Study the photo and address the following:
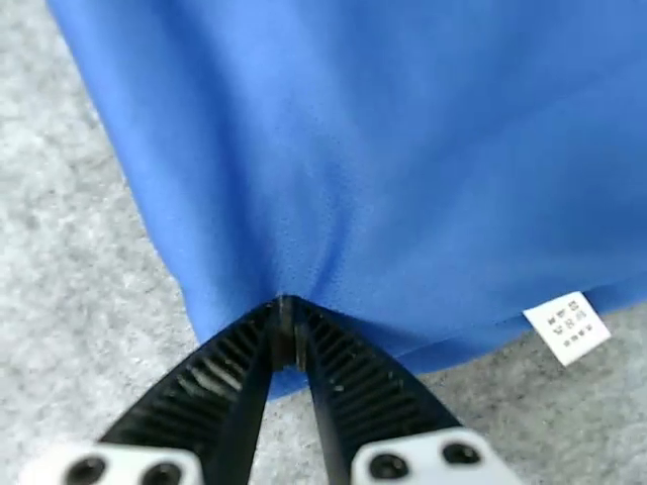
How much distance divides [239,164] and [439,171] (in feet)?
0.173

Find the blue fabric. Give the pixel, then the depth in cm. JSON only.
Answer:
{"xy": [404, 152], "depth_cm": 12.0}

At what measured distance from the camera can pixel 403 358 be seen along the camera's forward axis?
0.129m

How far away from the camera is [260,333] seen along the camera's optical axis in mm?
109

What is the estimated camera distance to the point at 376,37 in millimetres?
114

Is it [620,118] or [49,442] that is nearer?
[620,118]

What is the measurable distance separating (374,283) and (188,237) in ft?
0.169

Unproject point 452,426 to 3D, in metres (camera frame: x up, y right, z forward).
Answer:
(-0.034, 0.025, 0.082)

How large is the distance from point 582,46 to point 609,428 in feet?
0.375

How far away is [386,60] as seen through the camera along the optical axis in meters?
0.116

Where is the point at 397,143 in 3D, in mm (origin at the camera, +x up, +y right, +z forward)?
(24, 22, 120)

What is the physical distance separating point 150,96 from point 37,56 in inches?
1.28

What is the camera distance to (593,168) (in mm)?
119

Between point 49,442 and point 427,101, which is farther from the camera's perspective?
point 49,442

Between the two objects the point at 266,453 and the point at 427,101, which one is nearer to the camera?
the point at 427,101

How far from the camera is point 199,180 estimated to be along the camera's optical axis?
0.120 meters

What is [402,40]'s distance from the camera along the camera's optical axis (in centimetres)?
11.5

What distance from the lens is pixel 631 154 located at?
0.118 meters
